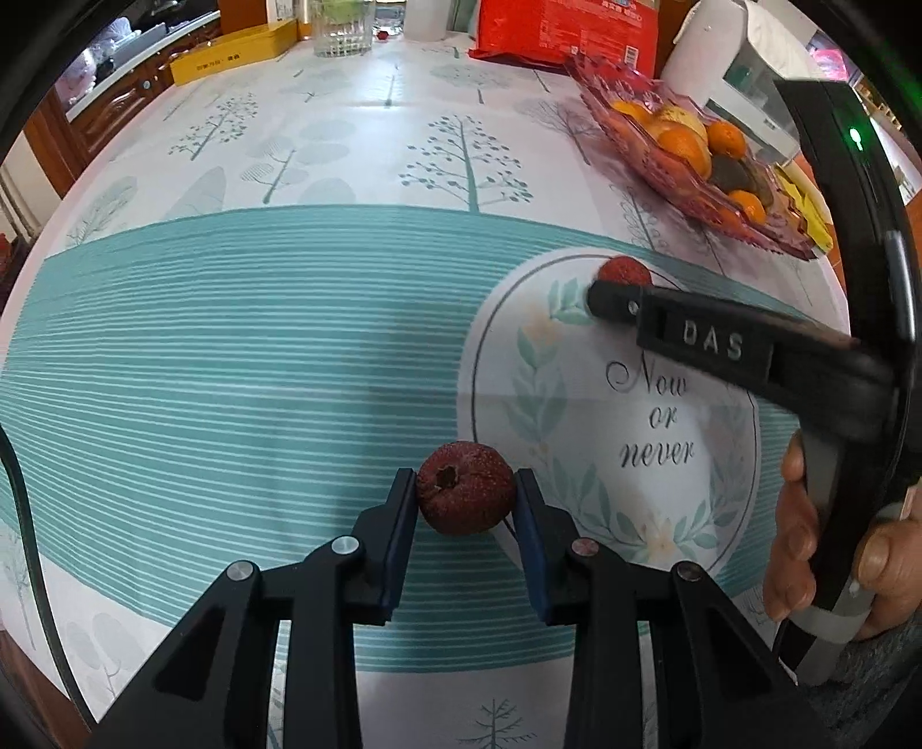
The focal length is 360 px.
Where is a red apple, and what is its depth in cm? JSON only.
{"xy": [465, 484], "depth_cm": 10.7}
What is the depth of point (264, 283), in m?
0.154
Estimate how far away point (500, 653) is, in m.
0.117
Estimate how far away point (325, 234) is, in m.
0.168
